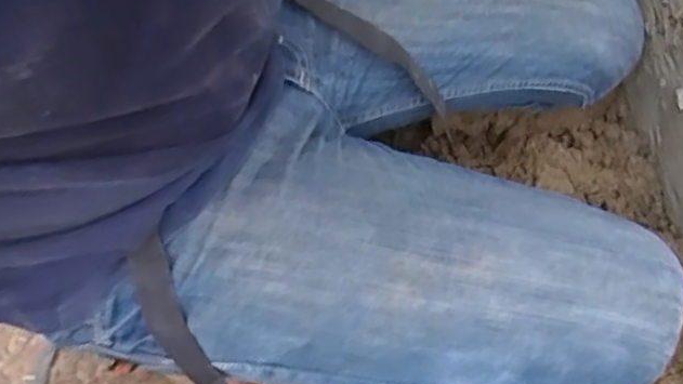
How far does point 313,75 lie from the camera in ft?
1.689

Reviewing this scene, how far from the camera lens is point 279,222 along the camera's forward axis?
44.4 centimetres

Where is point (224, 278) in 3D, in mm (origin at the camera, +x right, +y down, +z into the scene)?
(-69, 53, 443)

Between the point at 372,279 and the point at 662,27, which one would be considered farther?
the point at 662,27

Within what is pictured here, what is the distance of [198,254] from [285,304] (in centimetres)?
6.3

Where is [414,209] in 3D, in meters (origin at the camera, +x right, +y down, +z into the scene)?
(0.049, 0.011, 0.440)

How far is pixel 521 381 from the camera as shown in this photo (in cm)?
42.2

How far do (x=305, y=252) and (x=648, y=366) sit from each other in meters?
0.237

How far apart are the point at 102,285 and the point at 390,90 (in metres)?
0.249

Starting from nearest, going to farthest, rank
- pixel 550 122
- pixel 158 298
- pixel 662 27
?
pixel 158 298, pixel 662 27, pixel 550 122

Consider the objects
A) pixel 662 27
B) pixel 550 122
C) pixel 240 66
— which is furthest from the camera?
pixel 550 122

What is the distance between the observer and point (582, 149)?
0.654m

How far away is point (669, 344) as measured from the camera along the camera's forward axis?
0.413 metres

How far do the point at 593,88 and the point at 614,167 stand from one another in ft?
0.358

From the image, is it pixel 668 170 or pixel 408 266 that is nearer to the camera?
pixel 408 266

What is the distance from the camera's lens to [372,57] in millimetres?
531

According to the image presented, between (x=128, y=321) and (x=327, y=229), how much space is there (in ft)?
0.456

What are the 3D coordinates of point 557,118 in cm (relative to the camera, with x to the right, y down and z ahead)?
(23.0, -7.8, 67.2)

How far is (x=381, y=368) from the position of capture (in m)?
0.436

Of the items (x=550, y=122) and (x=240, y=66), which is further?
(x=550, y=122)

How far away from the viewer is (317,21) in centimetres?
51.9

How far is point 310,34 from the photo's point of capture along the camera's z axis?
517 millimetres

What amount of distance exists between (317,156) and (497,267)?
150 millimetres
